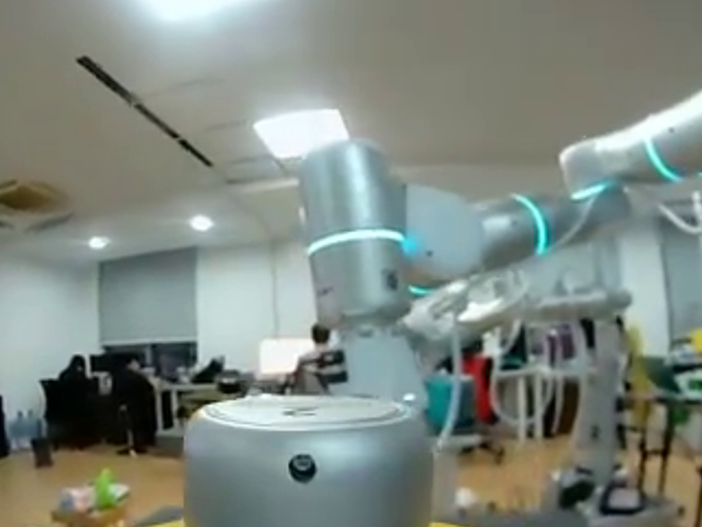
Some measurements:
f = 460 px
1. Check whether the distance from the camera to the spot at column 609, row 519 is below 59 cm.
No
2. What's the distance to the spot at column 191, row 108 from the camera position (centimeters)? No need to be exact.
Its depth is about 279 cm.
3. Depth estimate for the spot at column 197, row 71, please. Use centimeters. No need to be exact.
Roughly 241 cm from the viewpoint.
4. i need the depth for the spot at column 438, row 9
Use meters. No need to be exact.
It's roughly 2.07 m from the lens.
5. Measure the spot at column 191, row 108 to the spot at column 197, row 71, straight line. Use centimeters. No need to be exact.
roughly 42 cm
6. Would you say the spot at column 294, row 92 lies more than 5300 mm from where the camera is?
No
